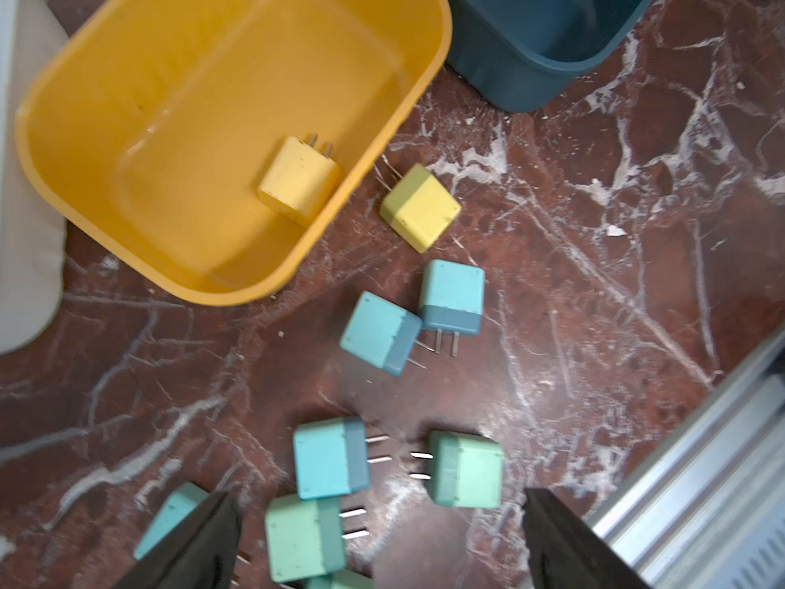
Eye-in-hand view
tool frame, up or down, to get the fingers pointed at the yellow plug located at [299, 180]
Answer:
up
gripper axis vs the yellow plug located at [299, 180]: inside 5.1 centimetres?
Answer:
no
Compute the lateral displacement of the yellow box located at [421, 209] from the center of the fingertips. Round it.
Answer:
right by 3 centimetres
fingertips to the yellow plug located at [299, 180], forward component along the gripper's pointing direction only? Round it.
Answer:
~18 centimetres
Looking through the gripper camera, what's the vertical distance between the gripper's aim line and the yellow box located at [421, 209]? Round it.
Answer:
up by 4 centimetres
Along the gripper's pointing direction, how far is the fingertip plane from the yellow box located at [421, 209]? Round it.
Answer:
~19 centimetres
